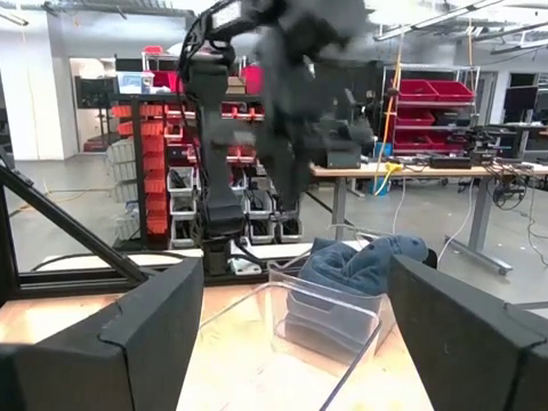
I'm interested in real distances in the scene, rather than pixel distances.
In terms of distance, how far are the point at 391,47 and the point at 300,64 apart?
5499mm

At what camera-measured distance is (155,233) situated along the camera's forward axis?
264.6 cm

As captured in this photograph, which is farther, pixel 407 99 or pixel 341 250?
pixel 407 99

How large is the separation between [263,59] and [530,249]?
3595 millimetres

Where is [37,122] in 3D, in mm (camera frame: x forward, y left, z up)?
(5074, 3373, 1179)

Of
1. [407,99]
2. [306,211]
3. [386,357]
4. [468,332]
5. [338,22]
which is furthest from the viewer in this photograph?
[407,99]

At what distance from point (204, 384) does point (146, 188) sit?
2.33 meters

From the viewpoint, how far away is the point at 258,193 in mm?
2413

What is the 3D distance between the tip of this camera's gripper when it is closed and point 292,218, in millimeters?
2370

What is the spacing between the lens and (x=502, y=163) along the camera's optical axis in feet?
9.16

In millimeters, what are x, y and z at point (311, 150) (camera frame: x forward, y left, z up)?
(394, -39, 59)

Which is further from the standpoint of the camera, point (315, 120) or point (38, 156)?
point (38, 156)

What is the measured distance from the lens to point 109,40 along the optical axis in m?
4.99

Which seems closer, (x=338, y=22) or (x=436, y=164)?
(x=338, y=22)

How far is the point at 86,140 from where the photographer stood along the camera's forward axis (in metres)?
5.30

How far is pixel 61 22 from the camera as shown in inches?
193.13

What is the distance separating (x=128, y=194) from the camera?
8.687 feet

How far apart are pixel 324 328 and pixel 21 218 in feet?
13.43

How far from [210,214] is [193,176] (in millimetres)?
1840

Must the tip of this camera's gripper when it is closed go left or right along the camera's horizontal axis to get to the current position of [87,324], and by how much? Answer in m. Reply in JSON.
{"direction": "left", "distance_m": 0.039}

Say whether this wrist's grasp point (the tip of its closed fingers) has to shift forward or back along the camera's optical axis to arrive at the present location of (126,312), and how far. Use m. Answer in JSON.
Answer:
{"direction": "back", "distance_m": 0.040}

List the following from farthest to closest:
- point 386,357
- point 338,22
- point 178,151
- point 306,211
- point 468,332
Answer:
point 306,211, point 178,151, point 386,357, point 338,22, point 468,332

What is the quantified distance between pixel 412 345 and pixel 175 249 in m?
2.36

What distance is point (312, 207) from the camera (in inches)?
152.96

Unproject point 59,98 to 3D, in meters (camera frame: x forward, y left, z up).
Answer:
(5.071, 3.035, 1.514)

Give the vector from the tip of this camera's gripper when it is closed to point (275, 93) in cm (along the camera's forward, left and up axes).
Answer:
(28.4, 0.4, 13.9)

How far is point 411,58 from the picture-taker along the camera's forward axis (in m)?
5.38
